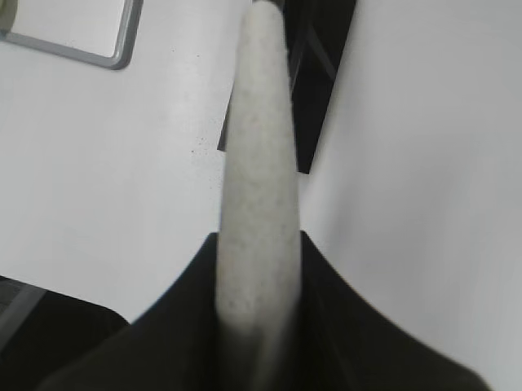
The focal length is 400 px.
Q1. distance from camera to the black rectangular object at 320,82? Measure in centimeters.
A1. 31.1 centimetres

